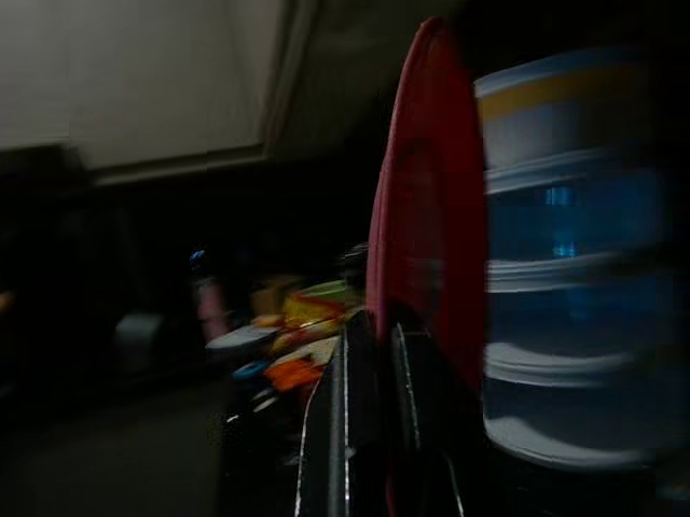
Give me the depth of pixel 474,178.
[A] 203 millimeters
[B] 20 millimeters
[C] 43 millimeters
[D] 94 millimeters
[A]
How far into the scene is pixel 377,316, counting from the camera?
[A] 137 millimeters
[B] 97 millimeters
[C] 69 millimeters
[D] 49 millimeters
[B]
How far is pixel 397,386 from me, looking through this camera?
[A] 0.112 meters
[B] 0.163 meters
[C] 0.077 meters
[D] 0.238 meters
[C]
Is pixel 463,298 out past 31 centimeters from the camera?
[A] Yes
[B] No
[B]
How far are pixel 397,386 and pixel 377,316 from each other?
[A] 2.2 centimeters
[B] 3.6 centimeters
[A]
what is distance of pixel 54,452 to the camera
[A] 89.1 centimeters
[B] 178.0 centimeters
[A]
